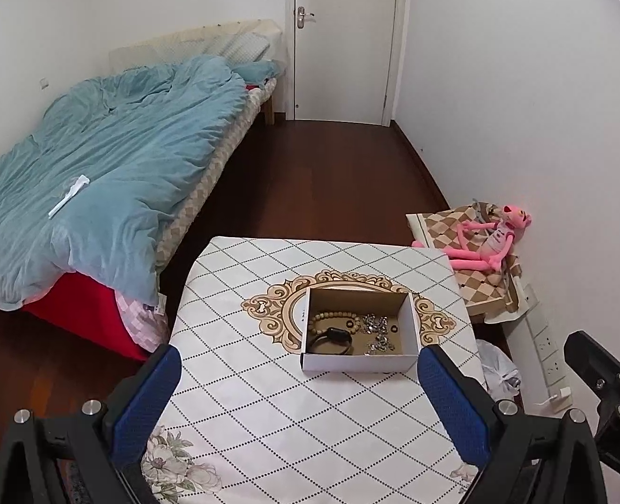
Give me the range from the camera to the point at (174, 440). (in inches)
13.0
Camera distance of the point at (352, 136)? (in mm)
2190
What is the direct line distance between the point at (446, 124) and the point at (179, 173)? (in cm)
140.9
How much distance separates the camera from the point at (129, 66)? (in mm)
1721
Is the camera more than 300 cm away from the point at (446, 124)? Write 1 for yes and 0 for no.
0
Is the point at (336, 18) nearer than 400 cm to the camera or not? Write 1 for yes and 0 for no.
1
